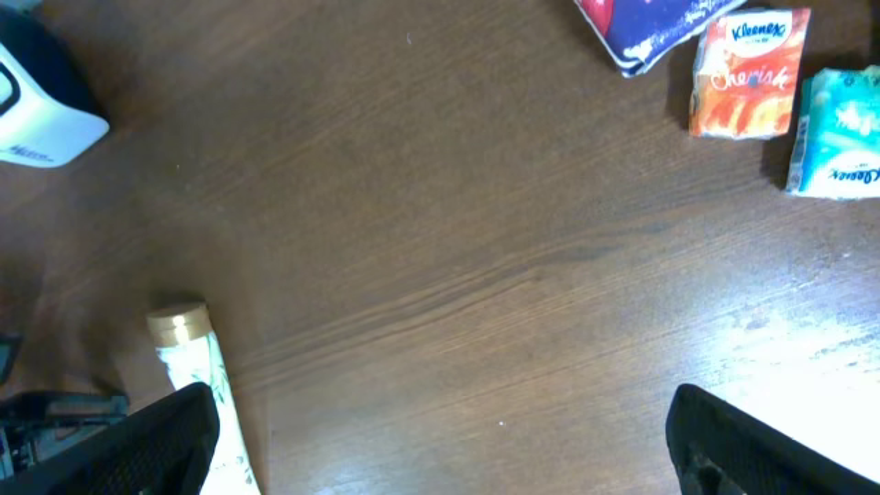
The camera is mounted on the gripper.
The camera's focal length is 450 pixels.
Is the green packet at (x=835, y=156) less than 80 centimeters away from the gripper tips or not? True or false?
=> True
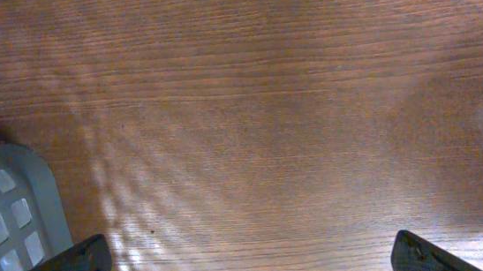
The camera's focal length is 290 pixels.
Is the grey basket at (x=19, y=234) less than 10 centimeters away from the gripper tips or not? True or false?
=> False
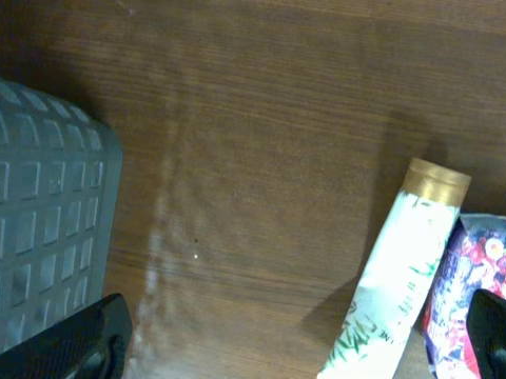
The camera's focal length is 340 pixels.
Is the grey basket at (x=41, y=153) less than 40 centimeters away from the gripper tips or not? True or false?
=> True
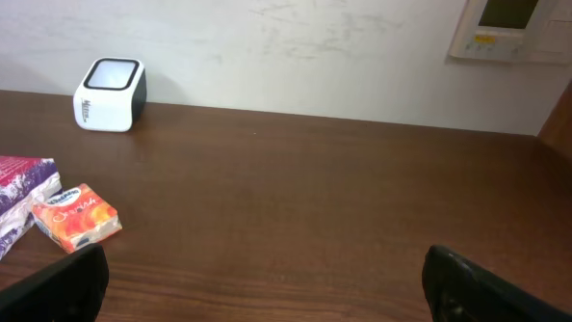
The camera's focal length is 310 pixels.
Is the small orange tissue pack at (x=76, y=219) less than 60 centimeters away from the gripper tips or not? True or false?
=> True
